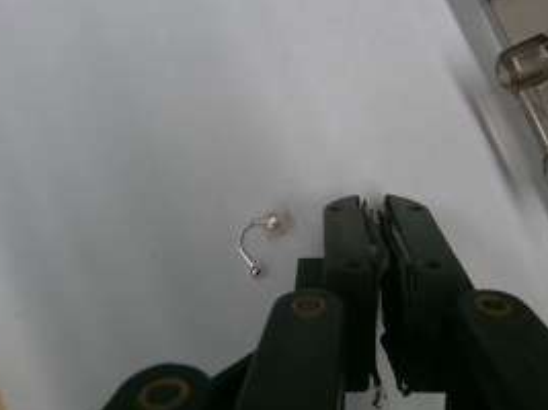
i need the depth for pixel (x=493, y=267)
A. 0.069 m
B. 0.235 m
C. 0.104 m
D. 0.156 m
C
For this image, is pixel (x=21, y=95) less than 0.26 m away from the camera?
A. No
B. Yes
B
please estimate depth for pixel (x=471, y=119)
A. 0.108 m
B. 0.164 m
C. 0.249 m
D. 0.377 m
A
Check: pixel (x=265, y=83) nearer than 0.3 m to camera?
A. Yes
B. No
A
